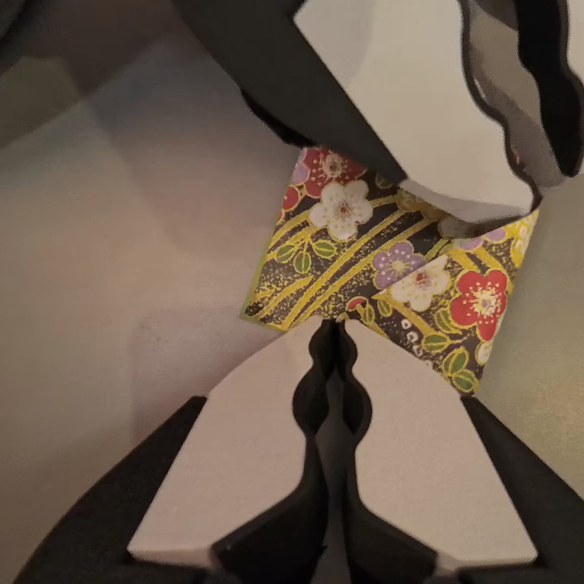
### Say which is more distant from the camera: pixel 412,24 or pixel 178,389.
pixel 178,389

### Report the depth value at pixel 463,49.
approximately 92 millimetres

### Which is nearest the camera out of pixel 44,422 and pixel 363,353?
pixel 363,353

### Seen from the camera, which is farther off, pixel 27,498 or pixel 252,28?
pixel 27,498

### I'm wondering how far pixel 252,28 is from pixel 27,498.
approximately 173 millimetres

